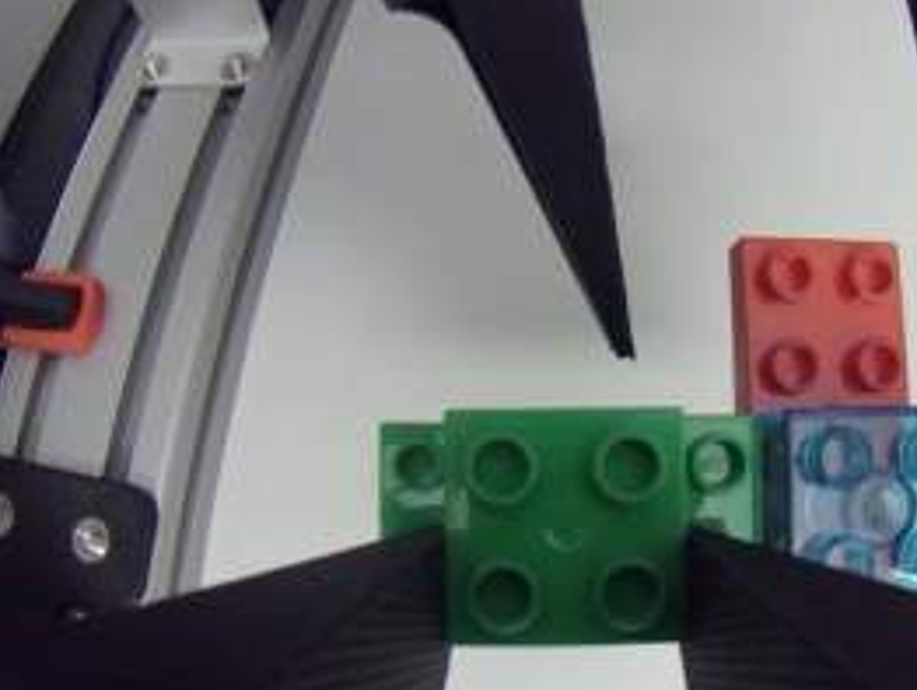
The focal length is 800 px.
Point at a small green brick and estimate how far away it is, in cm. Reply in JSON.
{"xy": [565, 478], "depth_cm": 10.3}
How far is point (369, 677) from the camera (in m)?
0.067
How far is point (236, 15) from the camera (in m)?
0.273
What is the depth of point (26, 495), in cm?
20.6
